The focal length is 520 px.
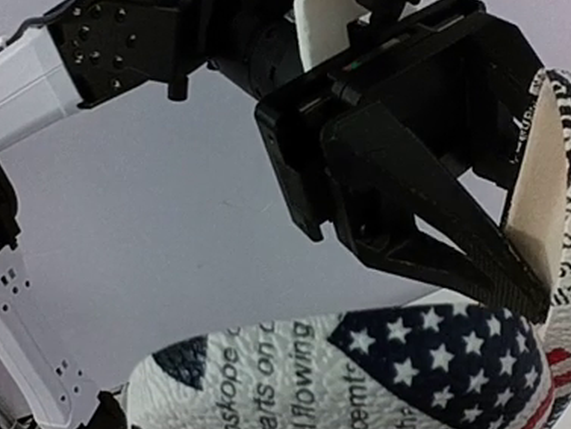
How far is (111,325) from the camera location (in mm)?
684

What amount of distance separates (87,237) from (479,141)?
54.6 cm

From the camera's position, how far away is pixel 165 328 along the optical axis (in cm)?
69.5

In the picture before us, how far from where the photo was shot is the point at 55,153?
1.916 ft

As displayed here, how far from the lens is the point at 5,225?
1.308ft

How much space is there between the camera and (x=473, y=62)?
18.2 centimetres

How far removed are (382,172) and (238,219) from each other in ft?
1.663

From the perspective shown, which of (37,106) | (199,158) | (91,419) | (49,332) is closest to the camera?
(37,106)

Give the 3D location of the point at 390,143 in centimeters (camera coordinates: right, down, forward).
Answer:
(3.1, -2.1, 15.1)

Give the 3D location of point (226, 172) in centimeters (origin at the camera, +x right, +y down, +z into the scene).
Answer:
(-7.1, -5.1, 62.1)

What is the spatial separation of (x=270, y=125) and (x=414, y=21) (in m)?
0.070

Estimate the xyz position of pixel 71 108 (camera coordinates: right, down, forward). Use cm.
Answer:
(-12.0, -5.8, 27.2)

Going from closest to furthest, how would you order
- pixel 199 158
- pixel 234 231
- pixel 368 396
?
pixel 368 396 < pixel 199 158 < pixel 234 231

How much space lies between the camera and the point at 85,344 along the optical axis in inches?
27.26

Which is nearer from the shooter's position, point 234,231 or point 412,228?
point 412,228

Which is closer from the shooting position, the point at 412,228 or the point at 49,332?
the point at 412,228

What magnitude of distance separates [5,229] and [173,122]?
0.820 feet

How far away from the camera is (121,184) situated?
0.610 meters

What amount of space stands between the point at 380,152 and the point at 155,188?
1.654 ft

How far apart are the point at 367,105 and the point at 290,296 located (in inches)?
22.09

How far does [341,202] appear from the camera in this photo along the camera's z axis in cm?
17.1

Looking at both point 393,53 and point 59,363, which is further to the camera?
point 59,363

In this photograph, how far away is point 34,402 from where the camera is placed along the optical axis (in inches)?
17.84
